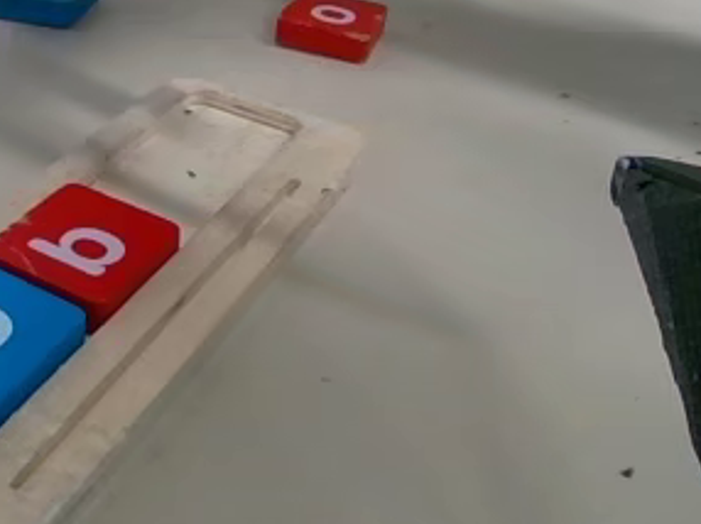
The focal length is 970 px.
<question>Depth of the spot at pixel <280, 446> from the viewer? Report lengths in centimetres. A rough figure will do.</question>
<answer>17</answer>
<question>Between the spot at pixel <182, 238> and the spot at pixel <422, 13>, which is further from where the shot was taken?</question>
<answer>spot at pixel <422, 13></answer>
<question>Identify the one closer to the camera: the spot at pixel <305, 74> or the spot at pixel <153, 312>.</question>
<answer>spot at pixel <153, 312></answer>
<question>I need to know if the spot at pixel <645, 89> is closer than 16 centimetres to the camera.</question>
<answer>No.</answer>
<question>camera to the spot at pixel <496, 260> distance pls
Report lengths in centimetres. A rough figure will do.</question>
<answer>23</answer>
